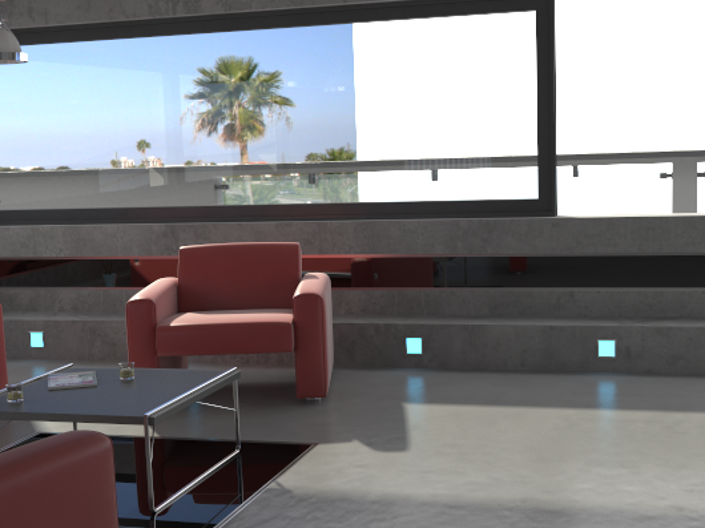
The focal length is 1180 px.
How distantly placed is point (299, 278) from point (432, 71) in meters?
1.79

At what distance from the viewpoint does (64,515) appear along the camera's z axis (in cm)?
349

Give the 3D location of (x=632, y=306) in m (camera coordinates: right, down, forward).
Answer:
(1.86, 0.28, 7.87)

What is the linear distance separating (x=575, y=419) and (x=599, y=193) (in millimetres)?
4247

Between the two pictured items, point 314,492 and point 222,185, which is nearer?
point 314,492

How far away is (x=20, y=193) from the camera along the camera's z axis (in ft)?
30.4

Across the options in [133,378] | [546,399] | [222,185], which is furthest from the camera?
[222,185]

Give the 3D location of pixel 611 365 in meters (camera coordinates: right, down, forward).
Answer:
(1.66, 0.65, 7.57)

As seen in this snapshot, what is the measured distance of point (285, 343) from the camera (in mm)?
6821

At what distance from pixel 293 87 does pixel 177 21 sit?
3.24 feet

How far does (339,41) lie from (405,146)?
877 mm

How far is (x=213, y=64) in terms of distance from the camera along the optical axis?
28.5ft

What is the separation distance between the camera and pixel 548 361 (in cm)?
767

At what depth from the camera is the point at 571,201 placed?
10.3 meters

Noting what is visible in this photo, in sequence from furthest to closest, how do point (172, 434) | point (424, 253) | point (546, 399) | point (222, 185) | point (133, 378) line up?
point (222, 185), point (424, 253), point (546, 399), point (172, 434), point (133, 378)

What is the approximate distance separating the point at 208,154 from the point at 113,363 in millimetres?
1693

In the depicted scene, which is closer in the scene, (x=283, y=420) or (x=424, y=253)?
(x=283, y=420)

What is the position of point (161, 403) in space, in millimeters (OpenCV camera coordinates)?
(-846, 619, 5192)

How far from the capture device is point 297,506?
503 cm

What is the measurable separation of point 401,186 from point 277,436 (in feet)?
9.00

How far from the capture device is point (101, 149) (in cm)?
903

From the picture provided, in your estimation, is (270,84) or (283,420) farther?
(270,84)

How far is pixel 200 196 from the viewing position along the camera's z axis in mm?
8842
